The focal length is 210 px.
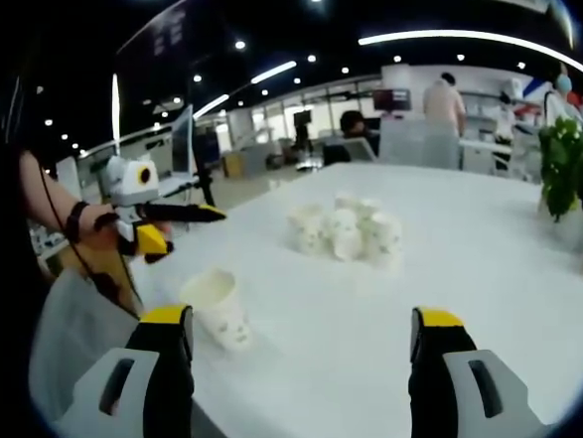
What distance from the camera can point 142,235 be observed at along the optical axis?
229mm

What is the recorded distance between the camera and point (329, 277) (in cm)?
33.6

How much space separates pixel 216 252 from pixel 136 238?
0.25 meters

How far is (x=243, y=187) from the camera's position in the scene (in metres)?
4.53

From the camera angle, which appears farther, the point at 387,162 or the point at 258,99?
the point at 258,99

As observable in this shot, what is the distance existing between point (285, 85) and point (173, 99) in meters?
3.04

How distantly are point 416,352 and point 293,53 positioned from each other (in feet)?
15.81

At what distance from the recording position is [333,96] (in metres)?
4.92

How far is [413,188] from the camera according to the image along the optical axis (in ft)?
2.15

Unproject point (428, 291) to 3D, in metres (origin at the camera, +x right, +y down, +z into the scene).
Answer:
(0.201, 0.108, 0.250)

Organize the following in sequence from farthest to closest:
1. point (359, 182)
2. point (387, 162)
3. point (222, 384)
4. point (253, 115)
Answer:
point (253, 115) → point (387, 162) → point (359, 182) → point (222, 384)

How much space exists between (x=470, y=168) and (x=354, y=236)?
271.1cm

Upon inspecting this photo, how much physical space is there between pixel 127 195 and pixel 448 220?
25.31 inches

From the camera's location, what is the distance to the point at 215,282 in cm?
23.5

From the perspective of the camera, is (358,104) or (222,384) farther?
(358,104)

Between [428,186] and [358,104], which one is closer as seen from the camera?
[428,186]

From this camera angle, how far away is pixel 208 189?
0.81 meters

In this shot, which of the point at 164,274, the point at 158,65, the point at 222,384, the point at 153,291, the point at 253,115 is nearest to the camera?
the point at 222,384

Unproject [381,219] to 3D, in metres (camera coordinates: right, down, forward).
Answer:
(0.143, 0.002, 0.314)

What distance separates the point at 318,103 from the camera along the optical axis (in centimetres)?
511.7

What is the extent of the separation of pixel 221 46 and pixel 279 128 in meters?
3.00

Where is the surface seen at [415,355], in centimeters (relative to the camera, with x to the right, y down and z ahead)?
(5.8, 6.5, 7.2)

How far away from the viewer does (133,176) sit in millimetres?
236
